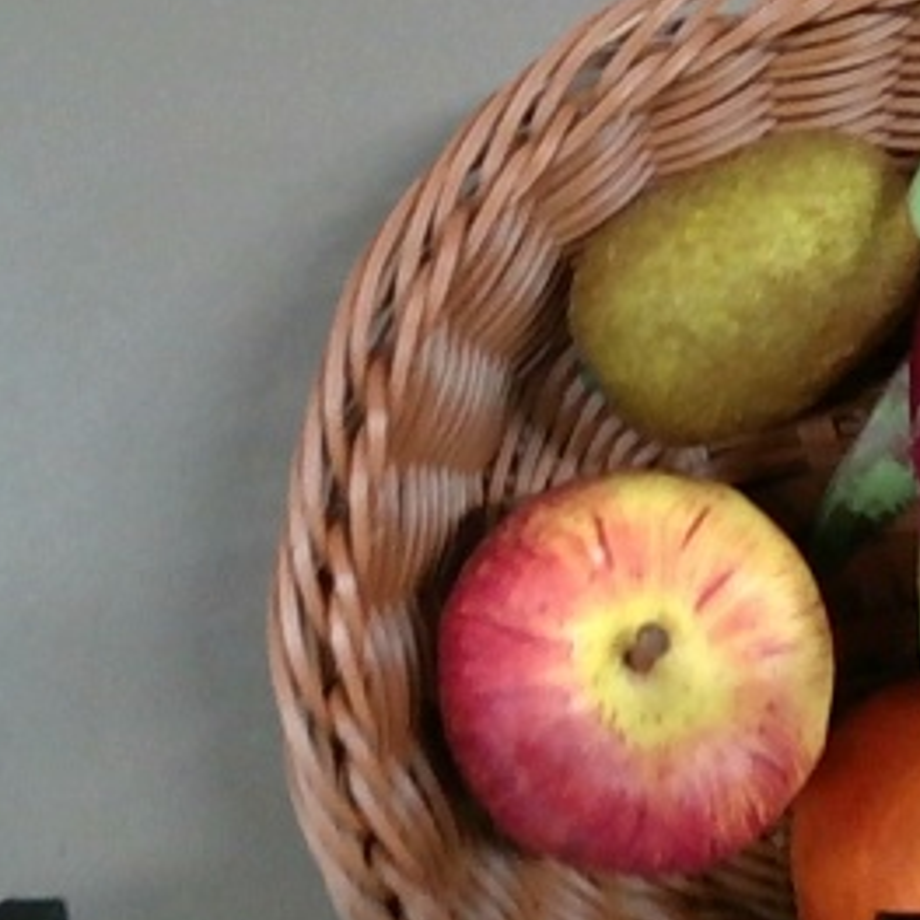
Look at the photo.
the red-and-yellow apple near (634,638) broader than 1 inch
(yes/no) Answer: Yes.
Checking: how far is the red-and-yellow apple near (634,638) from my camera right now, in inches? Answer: 8.9 inches.
